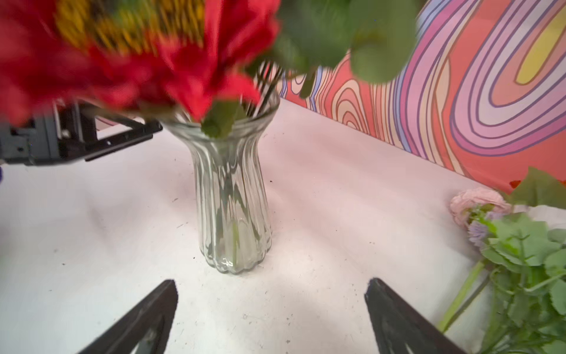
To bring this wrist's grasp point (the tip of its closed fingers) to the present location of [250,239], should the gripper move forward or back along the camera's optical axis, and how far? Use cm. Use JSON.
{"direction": "forward", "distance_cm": 14.4}

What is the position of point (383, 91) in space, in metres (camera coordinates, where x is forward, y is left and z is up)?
(0.517, -0.289, 0.207)

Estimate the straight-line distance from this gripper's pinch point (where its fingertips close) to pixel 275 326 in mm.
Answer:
182

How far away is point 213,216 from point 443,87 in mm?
546

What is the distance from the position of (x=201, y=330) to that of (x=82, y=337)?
128 mm

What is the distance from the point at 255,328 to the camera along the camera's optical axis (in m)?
0.233

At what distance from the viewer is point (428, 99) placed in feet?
1.527

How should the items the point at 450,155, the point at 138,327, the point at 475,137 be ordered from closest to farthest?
the point at 138,327 < the point at 475,137 < the point at 450,155

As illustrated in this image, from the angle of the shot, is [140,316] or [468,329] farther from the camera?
[468,329]

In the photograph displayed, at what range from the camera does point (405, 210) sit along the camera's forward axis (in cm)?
37.2

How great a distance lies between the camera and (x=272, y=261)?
0.290 metres

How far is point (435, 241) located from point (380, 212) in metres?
0.090

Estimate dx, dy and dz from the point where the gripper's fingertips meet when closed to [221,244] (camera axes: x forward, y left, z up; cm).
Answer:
(13.8, 6.3, -2.4)

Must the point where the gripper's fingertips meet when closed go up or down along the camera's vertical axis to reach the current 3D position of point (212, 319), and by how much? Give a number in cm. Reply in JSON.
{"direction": "down", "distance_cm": 10.8}

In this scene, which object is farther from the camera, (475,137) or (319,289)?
(475,137)

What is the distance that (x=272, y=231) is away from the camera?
12.76 inches

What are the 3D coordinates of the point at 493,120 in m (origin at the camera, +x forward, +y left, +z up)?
(0.410, -0.457, 0.109)

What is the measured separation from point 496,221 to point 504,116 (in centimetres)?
31.3

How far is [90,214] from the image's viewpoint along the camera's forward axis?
32.7 cm

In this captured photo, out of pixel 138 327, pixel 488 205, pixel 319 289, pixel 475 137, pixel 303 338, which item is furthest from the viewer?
pixel 475 137

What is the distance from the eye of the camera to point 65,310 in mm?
234

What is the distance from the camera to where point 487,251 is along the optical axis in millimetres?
235

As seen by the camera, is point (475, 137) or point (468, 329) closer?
point (468, 329)

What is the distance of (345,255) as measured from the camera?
11.96 inches

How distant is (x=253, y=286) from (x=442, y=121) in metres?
0.537

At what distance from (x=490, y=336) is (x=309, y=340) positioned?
0.215m

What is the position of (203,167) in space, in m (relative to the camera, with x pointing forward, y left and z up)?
(0.177, 0.063, 0.007)
